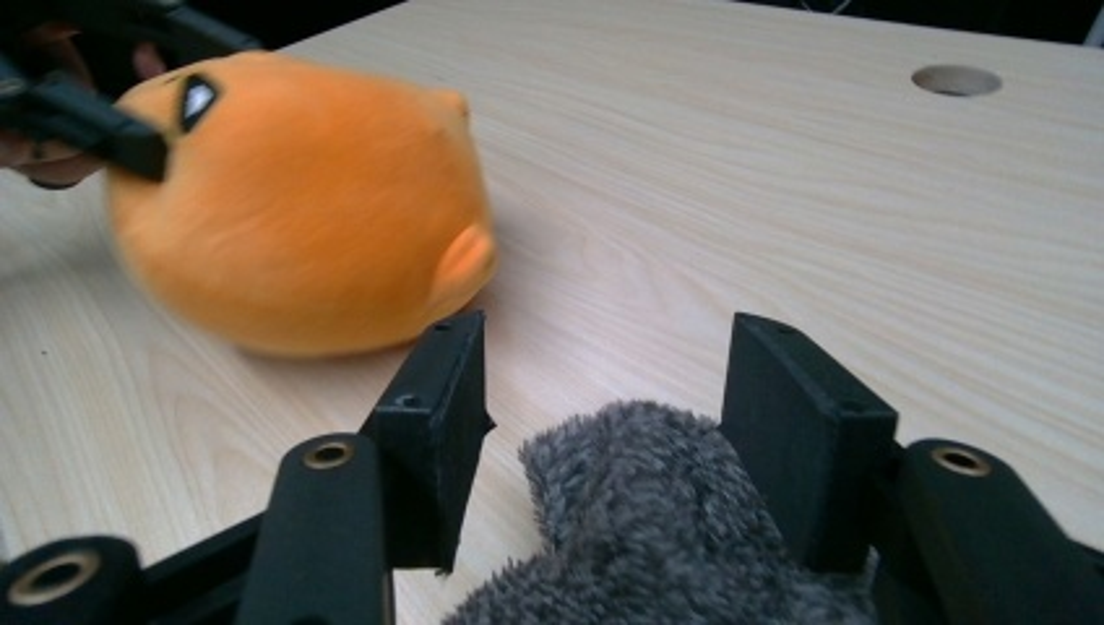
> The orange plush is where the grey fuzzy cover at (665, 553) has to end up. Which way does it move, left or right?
Left.
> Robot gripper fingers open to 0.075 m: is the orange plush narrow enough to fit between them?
No.
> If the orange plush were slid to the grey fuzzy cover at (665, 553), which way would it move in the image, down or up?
Down.
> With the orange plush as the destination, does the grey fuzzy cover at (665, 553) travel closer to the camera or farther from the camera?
Farther.
